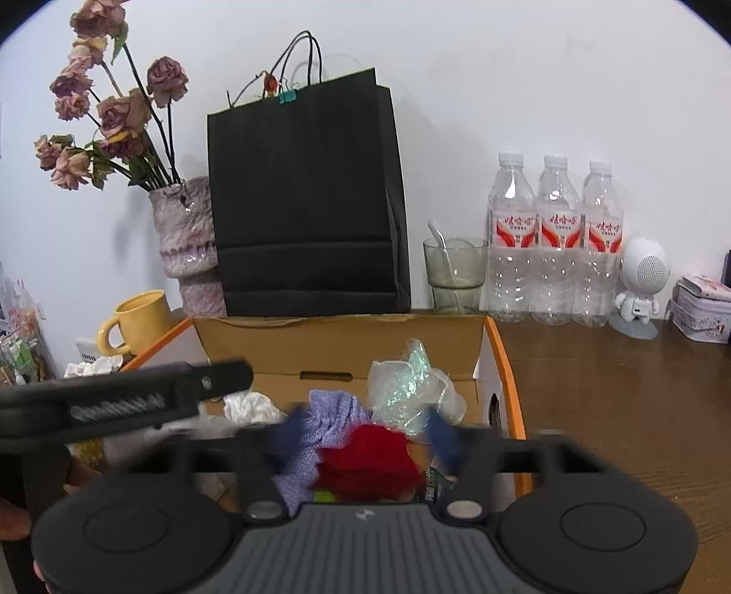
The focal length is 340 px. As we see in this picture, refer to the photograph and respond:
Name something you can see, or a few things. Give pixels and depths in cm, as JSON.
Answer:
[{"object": "cardboard box", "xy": [338, 341], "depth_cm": 33.5}]

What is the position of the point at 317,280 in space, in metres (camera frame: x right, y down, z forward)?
(-0.061, -0.060, 0.420)

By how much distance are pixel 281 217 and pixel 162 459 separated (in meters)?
0.37

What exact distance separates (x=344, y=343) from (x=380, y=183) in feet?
0.57

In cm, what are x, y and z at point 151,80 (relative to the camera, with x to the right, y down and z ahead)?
(-27.5, -31.8, 27.9)

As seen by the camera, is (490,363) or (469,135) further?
(469,135)

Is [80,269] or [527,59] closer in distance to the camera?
[527,59]

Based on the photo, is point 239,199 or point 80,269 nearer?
point 239,199

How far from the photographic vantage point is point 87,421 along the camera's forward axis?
0.238ft

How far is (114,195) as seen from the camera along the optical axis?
60.1 cm

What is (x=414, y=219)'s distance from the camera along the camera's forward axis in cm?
46.4

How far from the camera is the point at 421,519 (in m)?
0.05

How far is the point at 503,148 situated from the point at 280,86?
320 mm

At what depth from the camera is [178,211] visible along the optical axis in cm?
42.7

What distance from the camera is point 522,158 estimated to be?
0.35m

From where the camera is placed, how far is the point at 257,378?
0.37 metres

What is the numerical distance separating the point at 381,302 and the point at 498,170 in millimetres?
245

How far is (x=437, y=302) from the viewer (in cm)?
45.3
